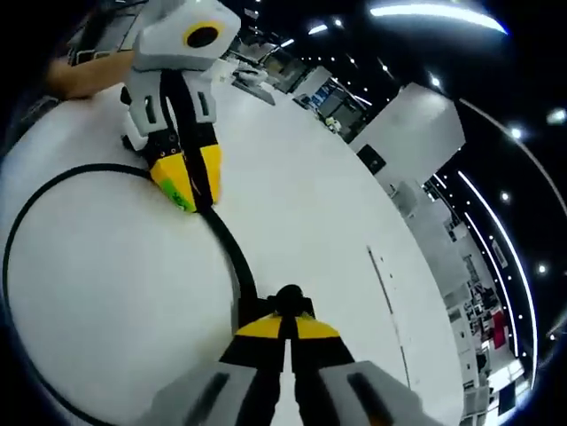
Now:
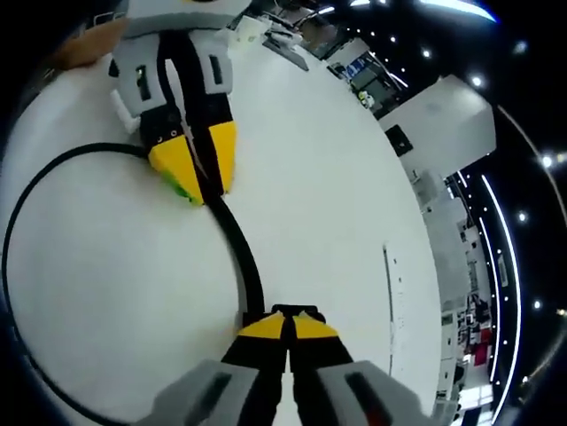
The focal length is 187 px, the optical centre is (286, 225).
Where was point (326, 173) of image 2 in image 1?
[301, 189]
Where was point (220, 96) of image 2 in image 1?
[207, 125]
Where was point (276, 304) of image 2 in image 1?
[268, 297]
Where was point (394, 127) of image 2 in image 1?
[365, 147]
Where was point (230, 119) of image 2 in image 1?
[216, 143]
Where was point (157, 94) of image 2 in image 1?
[160, 119]
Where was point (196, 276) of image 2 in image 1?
[193, 272]
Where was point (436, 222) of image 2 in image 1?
[420, 225]
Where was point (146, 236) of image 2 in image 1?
[147, 238]
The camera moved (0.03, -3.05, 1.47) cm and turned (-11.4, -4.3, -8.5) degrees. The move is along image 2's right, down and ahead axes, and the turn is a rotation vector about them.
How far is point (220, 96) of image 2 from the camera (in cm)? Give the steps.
Match in image 1: (207, 125)
Lens distortion: too large to triangulate
Depth by eye ≈ 9.6 cm
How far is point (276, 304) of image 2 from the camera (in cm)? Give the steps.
Match in image 1: (268, 297)
Lens distortion: small
With the camera's turn undone = (268, 297) rotated by (11.4, 4.3, 8.5) degrees = (275, 254)
Shift in y = 254 − 304 = -50 px
Pixels from centre = 254 − 225 = 29 px
Depth = (focal length × move down − pixels from centre × move ahead) ÷ shift = (187 × (-3.05) − 29 × 1.47) ÷ (-50) = (-570.35 − 42.63) ÷ (-50) = -612.98 ÷ (-50) = 12.3 cm
